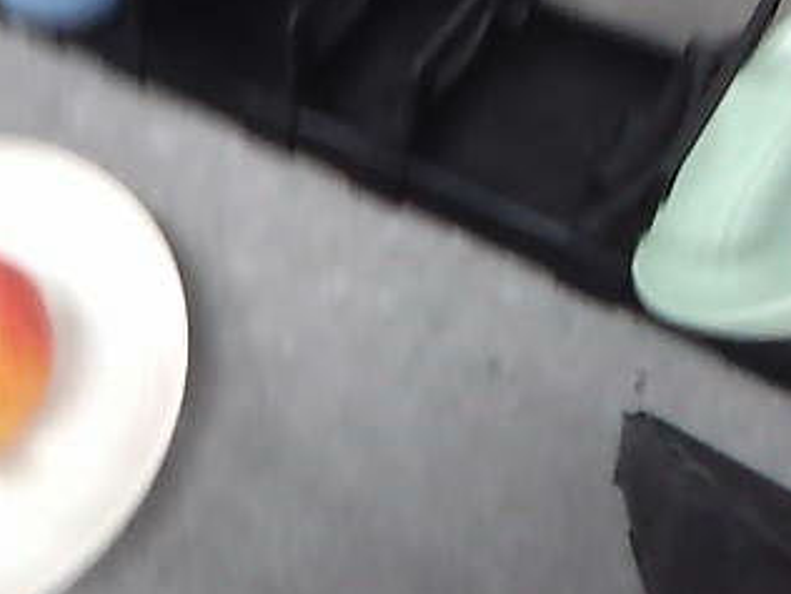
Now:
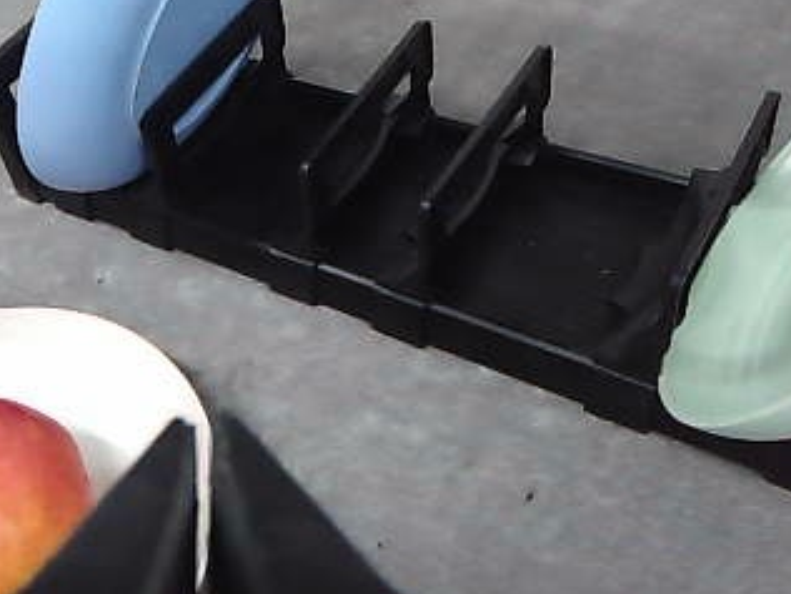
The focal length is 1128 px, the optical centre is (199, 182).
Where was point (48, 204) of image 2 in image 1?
[18, 28]
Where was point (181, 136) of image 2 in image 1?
out of view
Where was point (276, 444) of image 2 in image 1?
[245, 305]
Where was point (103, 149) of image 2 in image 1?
out of view
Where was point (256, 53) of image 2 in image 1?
out of view
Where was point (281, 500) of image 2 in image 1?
on the gripper
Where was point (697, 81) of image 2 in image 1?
out of view
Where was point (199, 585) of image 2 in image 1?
on the gripper
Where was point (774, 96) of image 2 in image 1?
out of view
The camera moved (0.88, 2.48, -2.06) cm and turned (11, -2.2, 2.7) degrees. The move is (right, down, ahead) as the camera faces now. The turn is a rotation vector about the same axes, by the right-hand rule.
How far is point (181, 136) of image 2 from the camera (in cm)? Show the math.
Same point in image 1: out of view, so can't triangulate
Depth by eye ≈ 51.9 cm
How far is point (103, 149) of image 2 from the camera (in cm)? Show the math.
Same point in image 1: out of view, so can't triangulate
Depth by eye ≈ 47.9 cm
